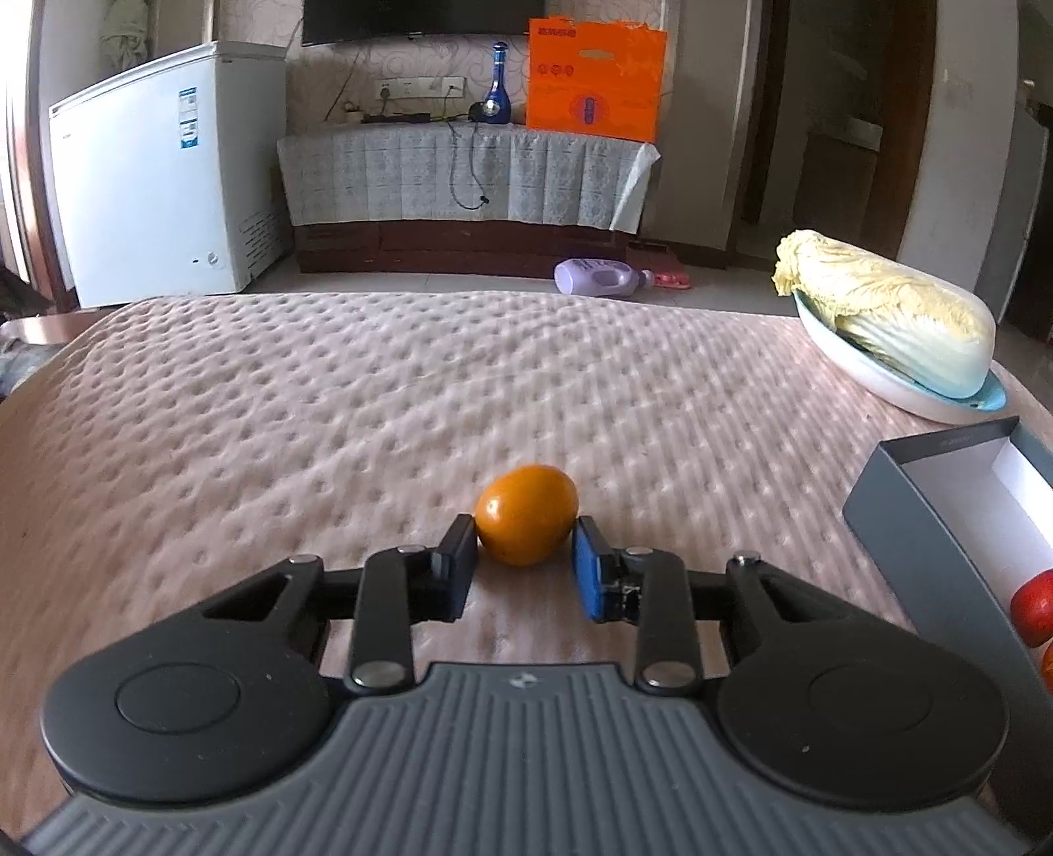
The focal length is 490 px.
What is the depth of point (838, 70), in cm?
216.3
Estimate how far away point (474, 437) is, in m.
0.221
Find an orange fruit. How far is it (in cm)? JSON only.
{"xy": [524, 515], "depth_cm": 14.6}
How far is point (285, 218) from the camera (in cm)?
161.6
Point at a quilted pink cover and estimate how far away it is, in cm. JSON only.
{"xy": [221, 438], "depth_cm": 20.4}
